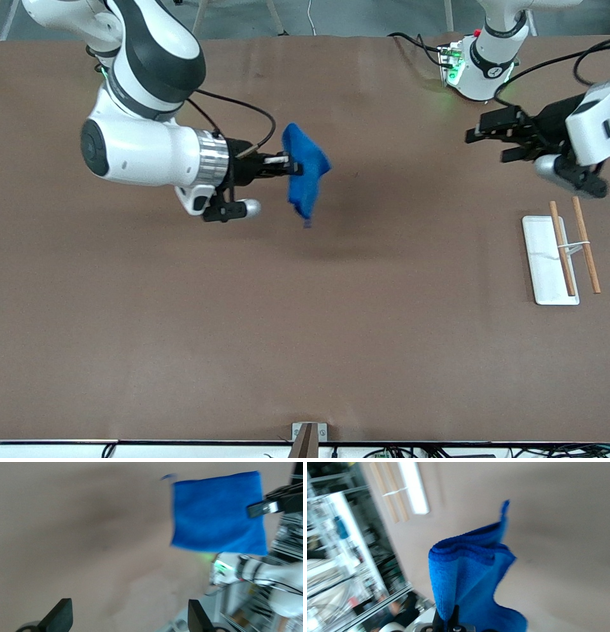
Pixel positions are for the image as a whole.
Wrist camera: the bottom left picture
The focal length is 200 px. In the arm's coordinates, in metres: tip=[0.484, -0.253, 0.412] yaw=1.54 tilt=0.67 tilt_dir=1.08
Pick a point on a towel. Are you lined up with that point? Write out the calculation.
Towel: at (216, 512)
Spot straight below the gripper: (38, 514)
Offset right in the image: about 0.299 m
Offset up in the image: about 0.014 m
Image right, in the arm's axes = (cos(yaw), sin(yaw)) = (cos(1.54), sin(1.54)) = (0.031, 1.000)
Image up, in the arm's axes = (-sin(yaw), cos(yaw)) = (-1.000, 0.031)
Move = offset right * image right + offset up * image up = 0.299 * (0.031, 1.000) + 0.014 * (-1.000, 0.031) = (-0.005, 0.299) m
Target = tip + move = (0.484, -0.253) + (-0.005, 0.299) = (0.479, 0.046) m
Length of the move = sqrt((-0.005)^2 + 0.299^2) = 0.299 m
Lined up (within 0.02 m)? 0.299 >= 0.02, so no
